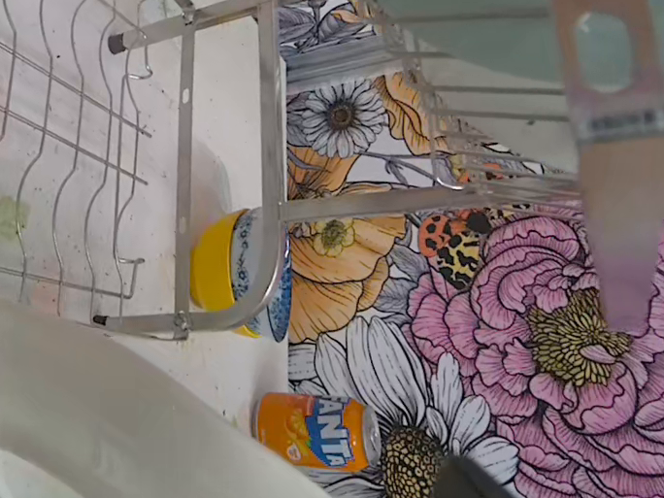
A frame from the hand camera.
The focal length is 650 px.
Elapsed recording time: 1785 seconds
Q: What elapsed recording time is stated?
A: 1785 seconds
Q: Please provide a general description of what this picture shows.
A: The picture shows a metal wire rack, a yellow bowl with a blue-patterned dish and an orange drink can around a surface printed with large flowers.
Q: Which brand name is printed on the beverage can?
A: The brand name on the can is Fanta.
Q: does the spot at pixel 431,448 sit closer to the lens than the spot located at 175,476 does
Answer in JSON.
A: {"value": false}
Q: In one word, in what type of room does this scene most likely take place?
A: Kitchen
